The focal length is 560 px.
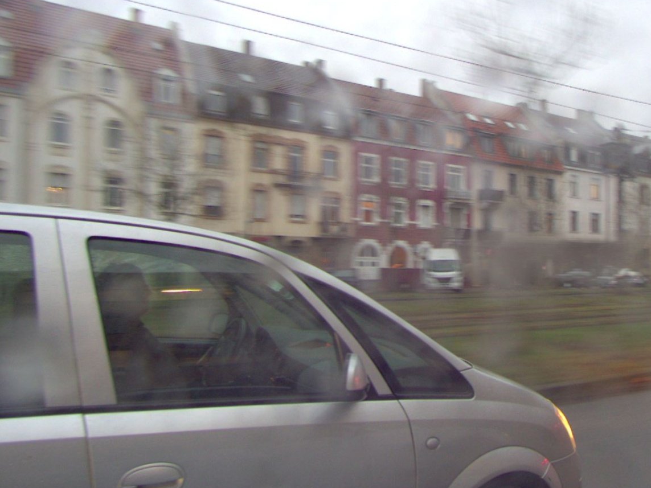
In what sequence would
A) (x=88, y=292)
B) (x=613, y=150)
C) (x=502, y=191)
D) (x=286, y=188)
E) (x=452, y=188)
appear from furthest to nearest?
1. (x=502, y=191)
2. (x=452, y=188)
3. (x=286, y=188)
4. (x=613, y=150)
5. (x=88, y=292)

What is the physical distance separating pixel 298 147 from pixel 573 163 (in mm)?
30083

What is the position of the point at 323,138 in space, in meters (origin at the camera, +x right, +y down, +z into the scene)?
(-0.03, -7.50, 41.96)

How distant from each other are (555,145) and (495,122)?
52037mm

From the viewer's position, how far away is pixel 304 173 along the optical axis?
40898 mm

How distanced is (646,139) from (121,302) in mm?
28732

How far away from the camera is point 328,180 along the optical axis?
138 feet

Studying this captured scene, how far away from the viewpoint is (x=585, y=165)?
5549cm

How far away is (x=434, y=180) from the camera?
46670mm

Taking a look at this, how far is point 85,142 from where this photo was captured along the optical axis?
34780 mm

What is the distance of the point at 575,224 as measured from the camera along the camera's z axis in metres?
55.1

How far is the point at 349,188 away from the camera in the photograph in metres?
42.9

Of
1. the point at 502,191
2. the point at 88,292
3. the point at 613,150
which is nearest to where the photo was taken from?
the point at 88,292

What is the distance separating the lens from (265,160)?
39587 mm

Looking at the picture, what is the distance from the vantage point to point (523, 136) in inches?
295

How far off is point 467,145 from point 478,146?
1.40 metres

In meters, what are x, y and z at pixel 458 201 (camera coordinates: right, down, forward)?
(11.59, -3.58, 47.64)

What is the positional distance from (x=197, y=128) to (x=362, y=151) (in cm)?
1249

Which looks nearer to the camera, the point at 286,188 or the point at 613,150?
the point at 613,150

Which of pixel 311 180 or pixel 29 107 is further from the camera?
pixel 311 180

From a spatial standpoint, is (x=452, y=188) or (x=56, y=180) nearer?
(x=56, y=180)

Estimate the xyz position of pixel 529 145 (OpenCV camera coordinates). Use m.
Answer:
(2.79, -1.30, 7.40)

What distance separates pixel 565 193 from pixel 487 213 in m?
10.7
